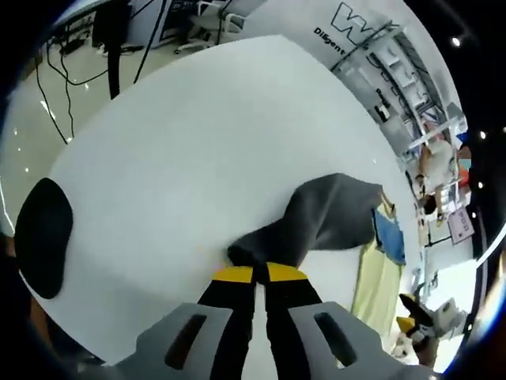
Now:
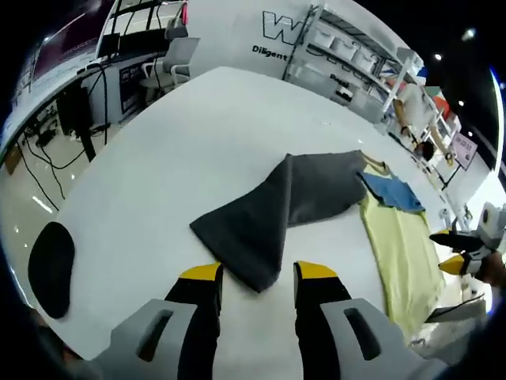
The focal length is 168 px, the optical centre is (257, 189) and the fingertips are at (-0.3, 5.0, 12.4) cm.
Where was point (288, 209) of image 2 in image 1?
[317, 231]
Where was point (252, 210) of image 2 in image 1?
[284, 226]
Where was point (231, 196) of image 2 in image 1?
[268, 199]
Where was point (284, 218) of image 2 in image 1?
[310, 239]
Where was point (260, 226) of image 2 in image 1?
[287, 245]
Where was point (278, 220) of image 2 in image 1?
[304, 240]
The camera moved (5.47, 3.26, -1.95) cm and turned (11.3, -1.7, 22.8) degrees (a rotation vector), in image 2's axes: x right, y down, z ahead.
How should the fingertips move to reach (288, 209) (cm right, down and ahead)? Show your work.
Match in image 1: (317, 231)
Lens distortion: small
With the camera's turn undone = (317, 231) rotated by (-11.3, 1.7, -22.8) degrees = (345, 238)
Shift in x = 345 - 288 = 57 px
Pixels from centre = 345 - 257 = 88 px
Depth = (focal length * move right - pixels from centre * move ahead) / shift = (168 * 5.47 - 88 * (-1.95)) / 57 = (918.96 - (-171.6)) / 57 = 1090.56 / 57 = 19.1 cm
Right of the camera = (x - centre x) * depth / focal length = (288 - 257) * 19.1 / 168 = 3.5 cm
Down from the camera = (y - centre y) * depth / focal length = (209 - 189) * 19.1 / 168 = 2.3 cm
Offset = (right, down, depth) - fingertips = (3.5, 2.3, 19.1) - (-0.3, 5.0, 12.4) = (3.8, -2.7, 6.7) cm
Would closing now pinch that exact spot? no
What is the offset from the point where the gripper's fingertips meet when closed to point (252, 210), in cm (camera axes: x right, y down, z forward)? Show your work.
Match in image 1: (284, 226)
Lens distortion: small
With the camera's turn undone = (284, 226) rotated by (-11.3, 1.7, -22.8) degrees = (311, 247)
Shift in x = 311 - 252 = 59 px
Pixels from centre = 311 - 257 = 54 px
Depth = (focal length * move right - pixels from centre * move ahead) / shift = (168 * 5.47 - 54 * (-1.95)) / 59 = (918.96 - (-105.3)) / 59 = 1024.26 / 59 = 17.4 cm
Right of the camera = (x - centre x) * depth / focal length = (252 - 257) * 17.4 / 168 = -0.5 cm
Down from the camera = (y - centre y) * depth / focal length = (210 - 189) * 17.4 / 168 = 2.2 cm
Offset = (right, down, depth) - fingertips = (-0.5, 2.2, 17.4) - (-0.3, 5.0, 12.4) = (-0.2, -2.8, 5.0) cm
Would closing now pinch that exact spot? no
